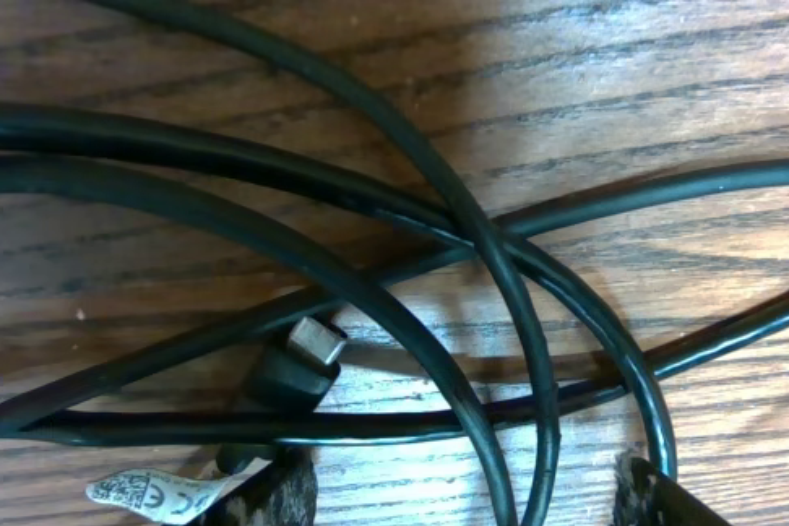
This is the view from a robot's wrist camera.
The Euclidean distance from the gripper fingertips to the white label tag at (148,491) is 5.2 cm.
